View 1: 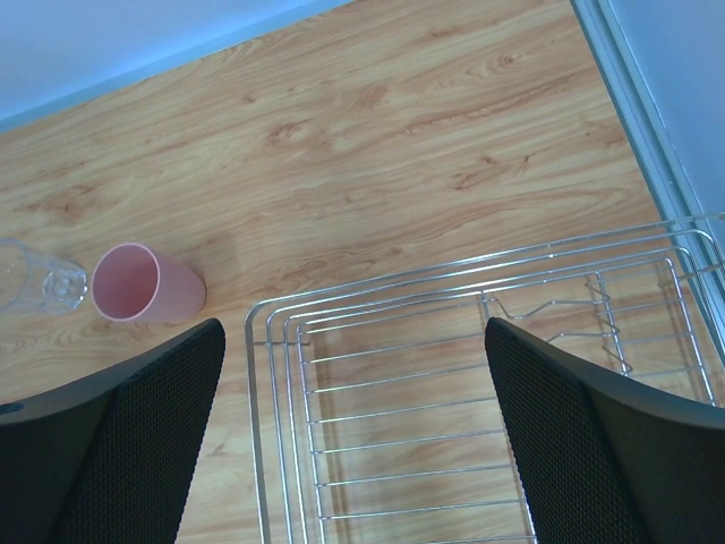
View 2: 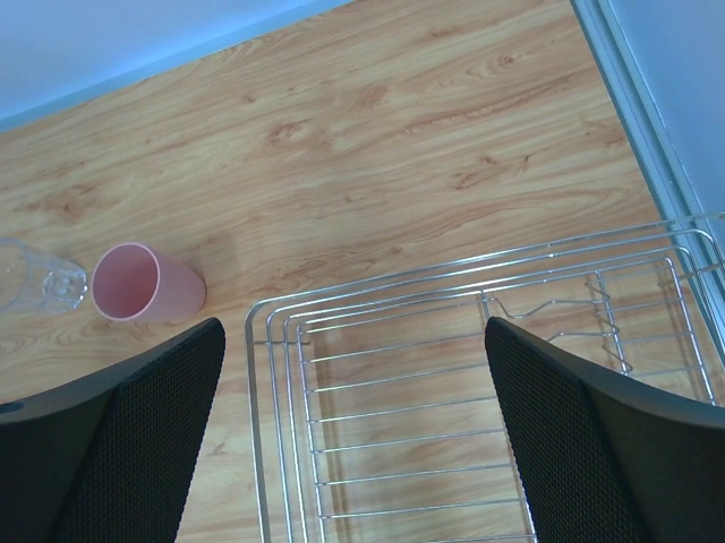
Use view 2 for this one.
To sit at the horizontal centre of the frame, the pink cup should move right.
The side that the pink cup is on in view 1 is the left.
